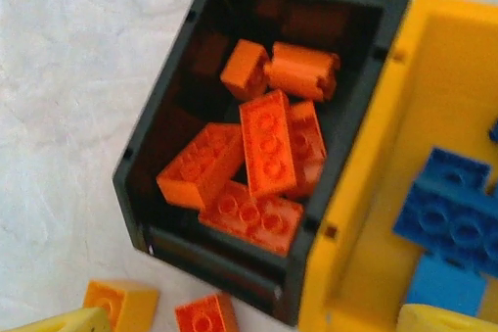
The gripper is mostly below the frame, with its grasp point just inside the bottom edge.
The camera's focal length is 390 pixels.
Measured at the fingertips, my distance to the black bin at (217, 260) is 13.3 centimeters.
